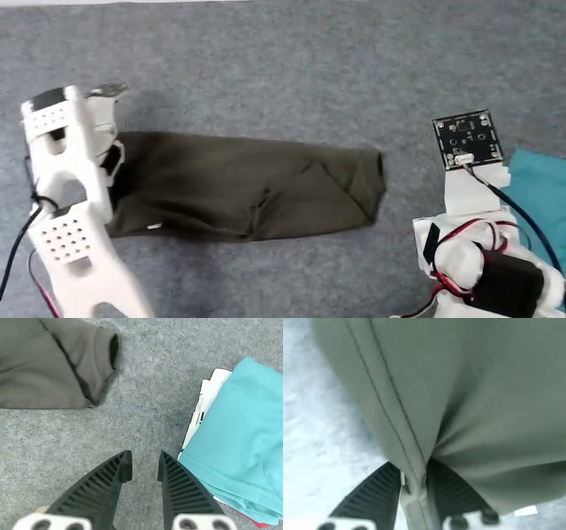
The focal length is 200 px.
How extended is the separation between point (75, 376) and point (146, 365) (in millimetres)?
95

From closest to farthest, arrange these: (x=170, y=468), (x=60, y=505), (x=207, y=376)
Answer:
(x=60, y=505) → (x=170, y=468) → (x=207, y=376)

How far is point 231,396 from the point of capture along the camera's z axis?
0.242m

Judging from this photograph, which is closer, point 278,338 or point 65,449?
point 65,449

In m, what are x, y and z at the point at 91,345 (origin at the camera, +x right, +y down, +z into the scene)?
(-0.064, -0.101, 0.263)

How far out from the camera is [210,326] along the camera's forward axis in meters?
0.296

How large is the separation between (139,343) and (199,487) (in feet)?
0.751

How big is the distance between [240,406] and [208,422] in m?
0.043

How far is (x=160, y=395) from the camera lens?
0.907 ft

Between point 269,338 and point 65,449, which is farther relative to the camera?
point 269,338

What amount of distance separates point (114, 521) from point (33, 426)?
157 mm

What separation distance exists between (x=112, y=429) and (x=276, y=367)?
0.273 meters

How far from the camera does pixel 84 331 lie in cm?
26.3

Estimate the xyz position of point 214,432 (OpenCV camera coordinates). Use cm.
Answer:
(8.8, 1.2, 23.7)

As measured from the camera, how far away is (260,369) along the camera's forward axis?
24.0 centimetres

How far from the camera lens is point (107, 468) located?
11.5cm

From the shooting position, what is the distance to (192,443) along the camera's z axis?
9.37 inches

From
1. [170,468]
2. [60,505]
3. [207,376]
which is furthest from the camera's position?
[207,376]

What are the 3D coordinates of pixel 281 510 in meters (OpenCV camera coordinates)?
(0.158, 0.099, 0.222)

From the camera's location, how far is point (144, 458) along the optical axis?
0.880 feet

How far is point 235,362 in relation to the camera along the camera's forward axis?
301 millimetres

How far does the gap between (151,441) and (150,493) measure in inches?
2.67

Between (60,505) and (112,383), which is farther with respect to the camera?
(112,383)
